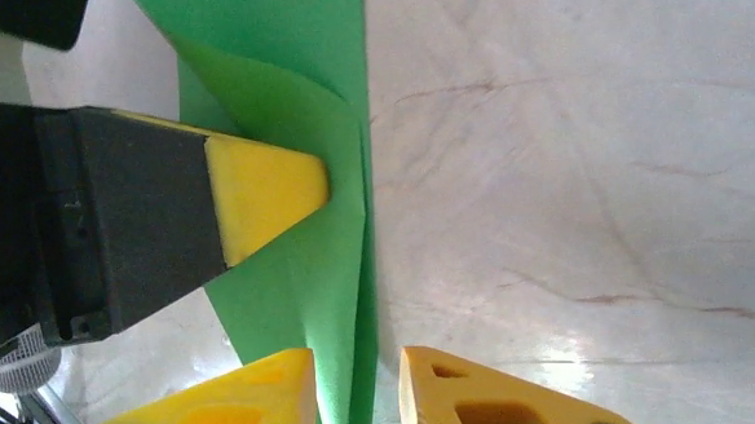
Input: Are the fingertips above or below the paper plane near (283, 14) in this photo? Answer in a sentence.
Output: The fingertips appear below the paper plane near (283, 14) in the photo.
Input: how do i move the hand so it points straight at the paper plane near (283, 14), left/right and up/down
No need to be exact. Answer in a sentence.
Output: To face the paper plane near (283, 14) head-on, the hand should translate 2 cm to the left and 5 cm up.
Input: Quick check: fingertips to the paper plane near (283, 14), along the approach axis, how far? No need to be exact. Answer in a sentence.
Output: Only counting the approach direction, the paper plane near (283, 14) is forward of the fingertip plane by 10 cm.
